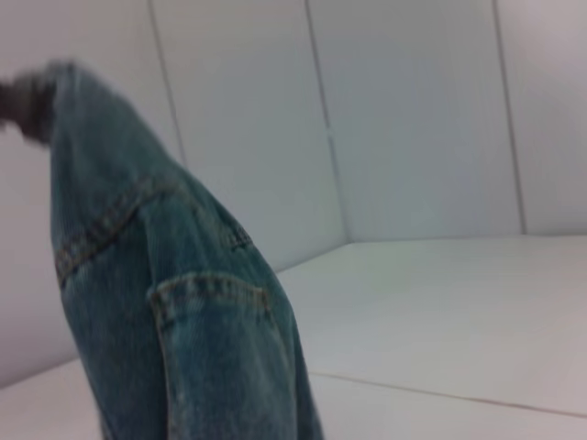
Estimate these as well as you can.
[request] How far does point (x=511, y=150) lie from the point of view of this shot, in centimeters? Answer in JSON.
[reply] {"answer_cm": 92.9}
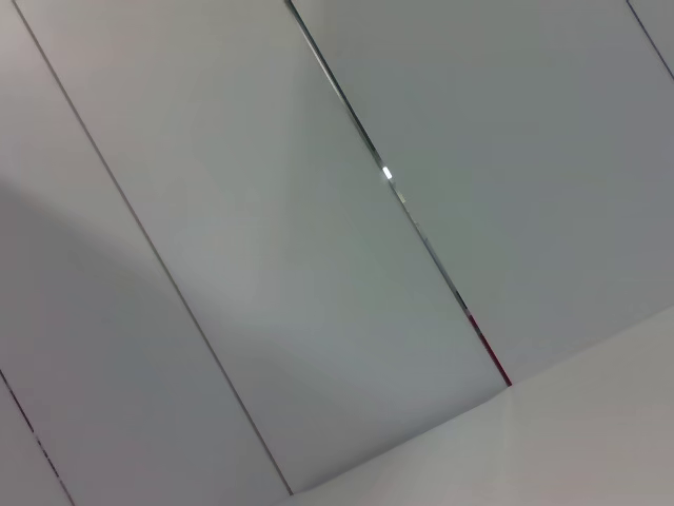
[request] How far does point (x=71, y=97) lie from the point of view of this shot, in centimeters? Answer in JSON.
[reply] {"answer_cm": 97.6}
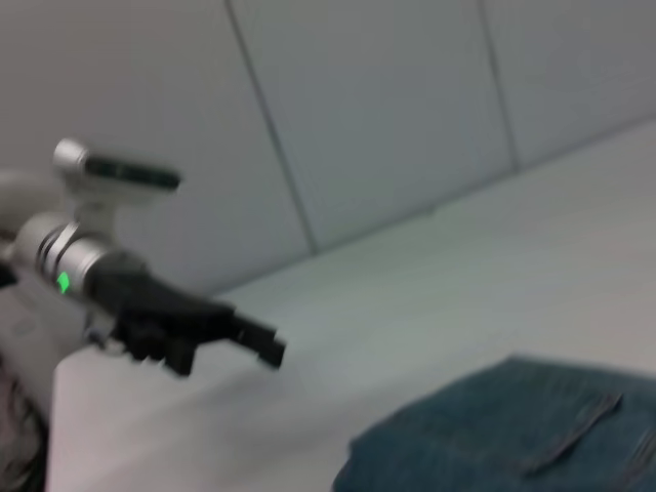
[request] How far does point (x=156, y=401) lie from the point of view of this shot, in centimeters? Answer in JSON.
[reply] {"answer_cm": 63.9}
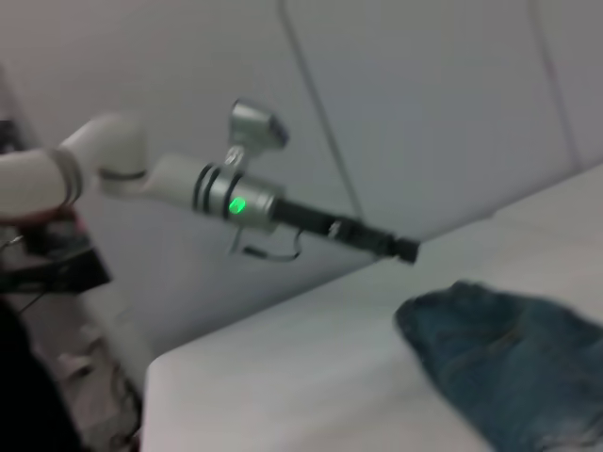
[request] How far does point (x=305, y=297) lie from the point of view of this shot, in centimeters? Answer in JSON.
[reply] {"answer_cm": 88.4}
